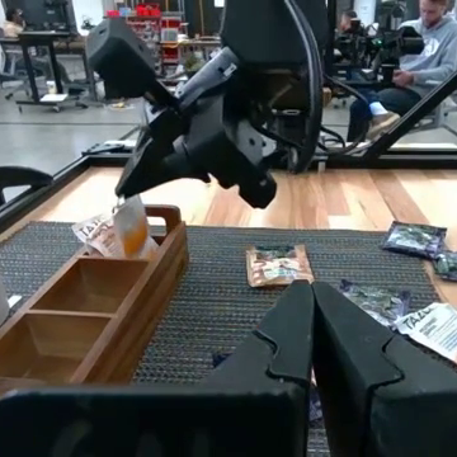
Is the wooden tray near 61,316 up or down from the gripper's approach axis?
down
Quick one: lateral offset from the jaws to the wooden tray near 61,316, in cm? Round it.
17 centimetres to the left
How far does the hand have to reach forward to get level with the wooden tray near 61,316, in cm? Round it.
16 centimetres
